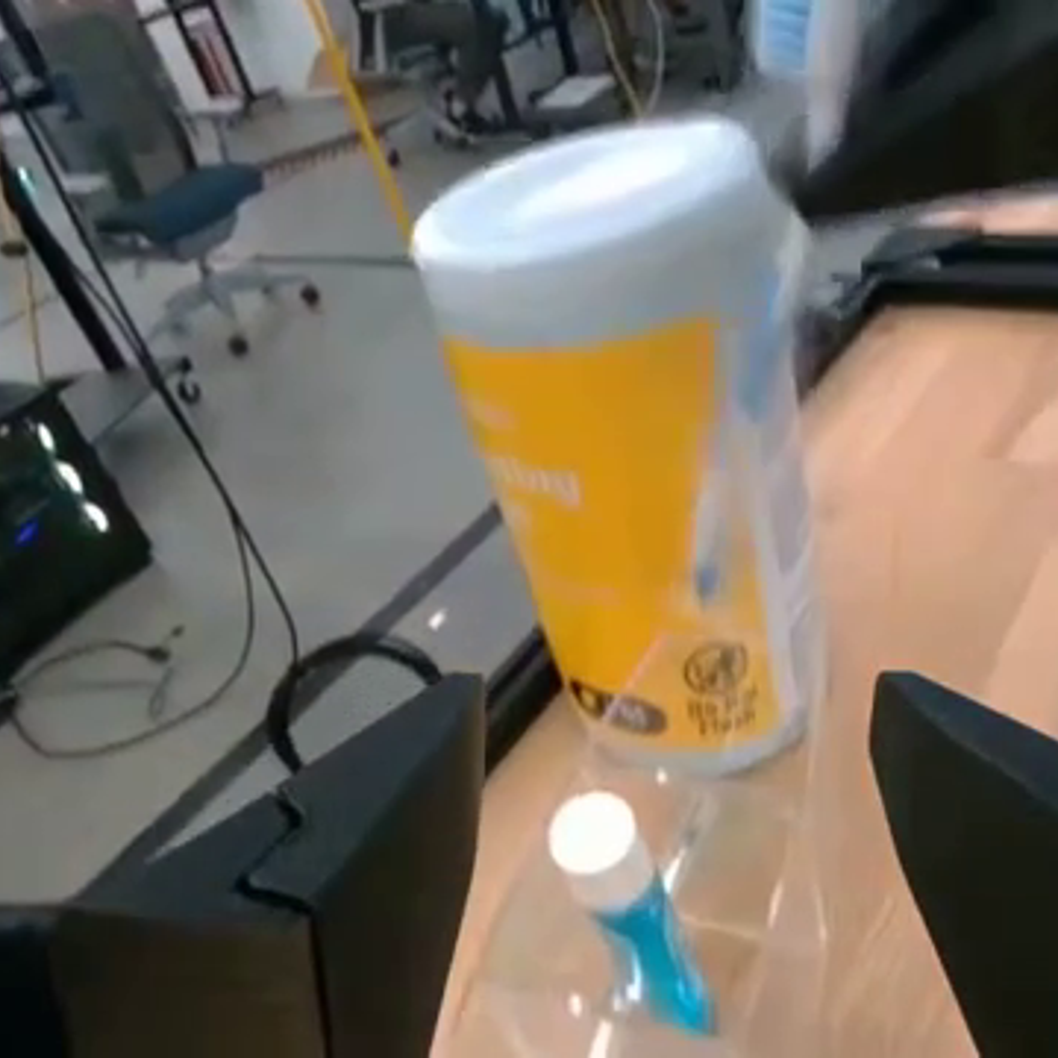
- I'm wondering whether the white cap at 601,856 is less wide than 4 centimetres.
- Yes
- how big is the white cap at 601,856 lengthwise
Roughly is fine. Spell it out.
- Three centimetres
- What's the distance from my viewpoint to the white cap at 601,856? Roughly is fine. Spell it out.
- Twenty-three centimetres
